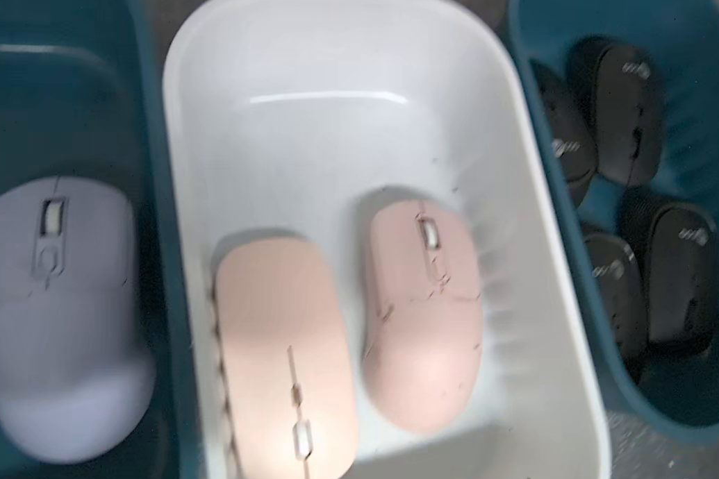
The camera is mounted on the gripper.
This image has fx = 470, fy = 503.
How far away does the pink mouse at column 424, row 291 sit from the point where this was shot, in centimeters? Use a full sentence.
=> The distance from the camera to the pink mouse at column 424, row 291 is 21.9 centimeters.
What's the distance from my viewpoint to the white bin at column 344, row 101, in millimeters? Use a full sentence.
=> The white bin at column 344, row 101 lies at roughly 264 millimeters from the camera.
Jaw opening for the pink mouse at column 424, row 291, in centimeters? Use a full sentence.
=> In reality, the pink mouse at column 424, row 291 is 5.5 centimeters wide.
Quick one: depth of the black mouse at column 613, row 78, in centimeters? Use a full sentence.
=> Looking through the camera, the black mouse at column 613, row 78 is about 29.6 centimeters away.
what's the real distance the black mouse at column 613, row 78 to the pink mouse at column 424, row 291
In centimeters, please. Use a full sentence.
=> As the crow flies, the black mouse at column 613, row 78 to the pink mouse at column 424, row 291 is 19.4 centimeters.
